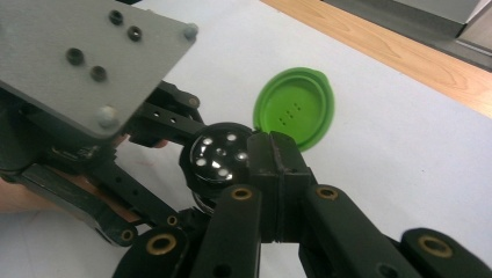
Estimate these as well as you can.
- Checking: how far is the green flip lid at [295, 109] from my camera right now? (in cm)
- 11.8 centimetres
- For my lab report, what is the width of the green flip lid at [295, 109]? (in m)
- 0.037 metres
